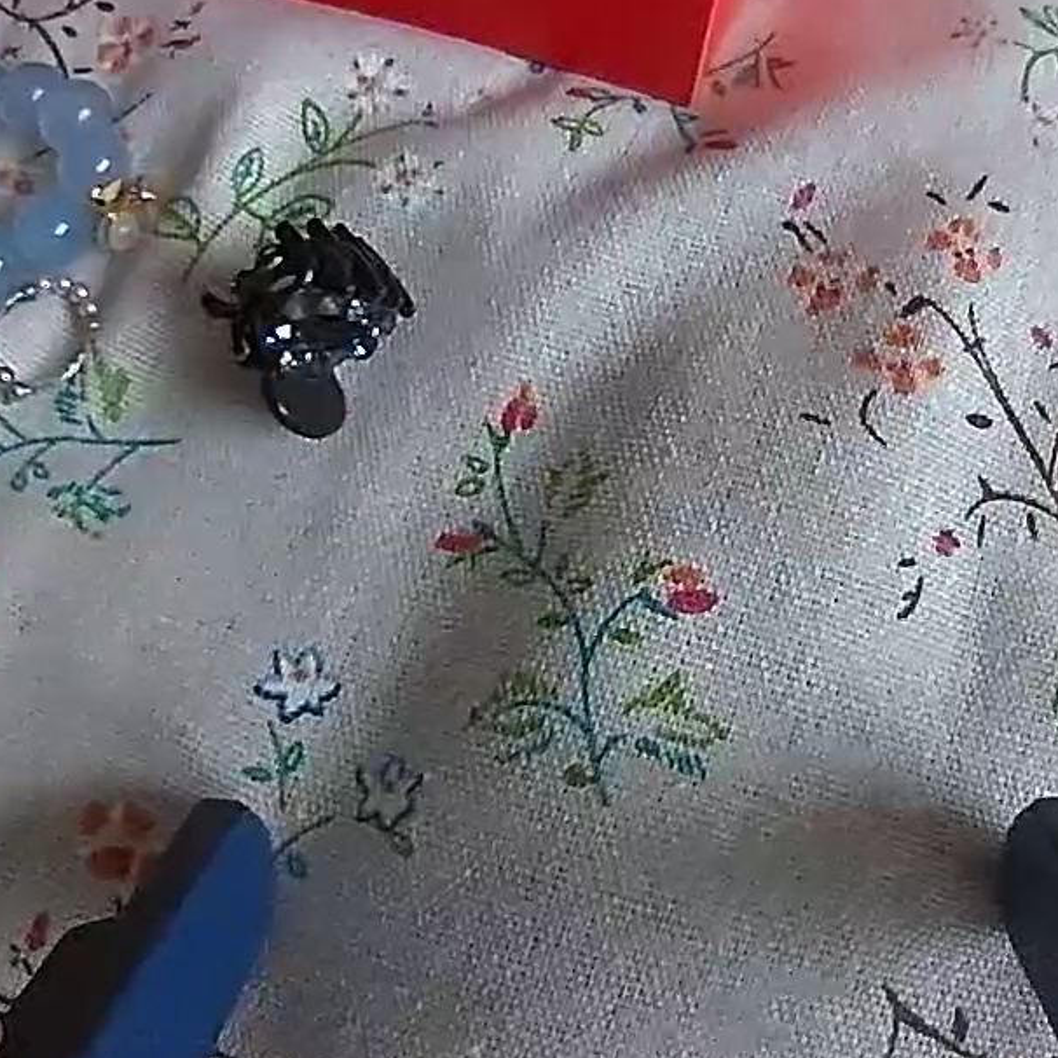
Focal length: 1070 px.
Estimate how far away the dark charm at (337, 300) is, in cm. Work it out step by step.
True size ≈ 2.0 cm
Edges: (260, 372), (382, 259)
Apparent size = √((382 − 260)² + (372 − 259)²) = 166 px
Distance from the camera = focal length × true size ÷ apparent size = 1070 × 2.0 ÷ 166 = 12.9 cm
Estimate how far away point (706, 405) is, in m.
0.132
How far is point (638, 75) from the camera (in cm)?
15.0
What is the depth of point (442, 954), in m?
0.107
